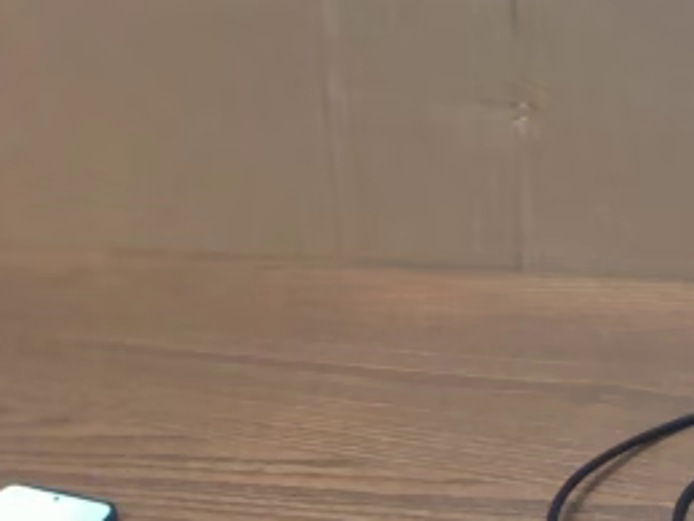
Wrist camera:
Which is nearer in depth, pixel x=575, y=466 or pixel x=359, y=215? pixel x=575, y=466
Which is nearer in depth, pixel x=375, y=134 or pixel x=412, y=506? pixel x=412, y=506
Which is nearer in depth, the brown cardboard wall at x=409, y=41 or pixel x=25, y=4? brown cardboard wall at x=409, y=41
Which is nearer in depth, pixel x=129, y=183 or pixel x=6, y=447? pixel x=6, y=447
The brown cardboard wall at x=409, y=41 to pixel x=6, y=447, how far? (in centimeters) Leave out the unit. 38.2
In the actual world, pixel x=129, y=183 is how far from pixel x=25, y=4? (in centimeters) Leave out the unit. 17.2
